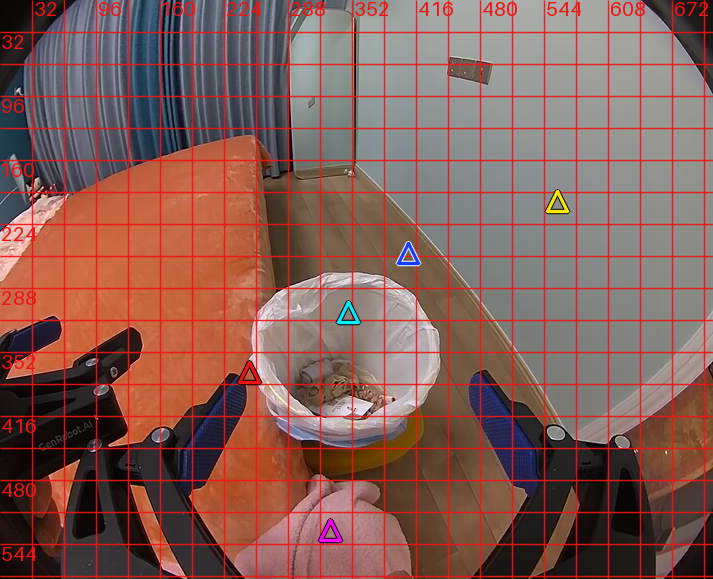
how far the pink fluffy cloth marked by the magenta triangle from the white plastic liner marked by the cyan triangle ~350 mm
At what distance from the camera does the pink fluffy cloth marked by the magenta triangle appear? ~215 mm
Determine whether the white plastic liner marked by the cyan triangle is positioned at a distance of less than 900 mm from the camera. yes
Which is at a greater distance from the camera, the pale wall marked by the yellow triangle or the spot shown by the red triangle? the pale wall marked by the yellow triangle
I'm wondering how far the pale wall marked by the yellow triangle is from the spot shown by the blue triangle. ~831 mm
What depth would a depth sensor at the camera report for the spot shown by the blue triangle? ~1378 mm
